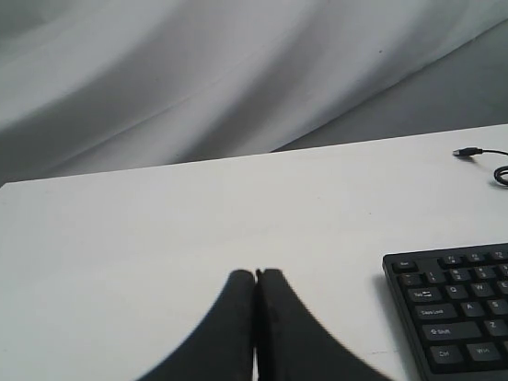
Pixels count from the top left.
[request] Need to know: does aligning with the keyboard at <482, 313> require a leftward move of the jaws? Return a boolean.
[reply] false
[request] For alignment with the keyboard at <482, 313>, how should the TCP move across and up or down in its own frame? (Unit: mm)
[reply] right: 159; down: 113
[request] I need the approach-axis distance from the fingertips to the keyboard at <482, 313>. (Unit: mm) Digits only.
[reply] 169
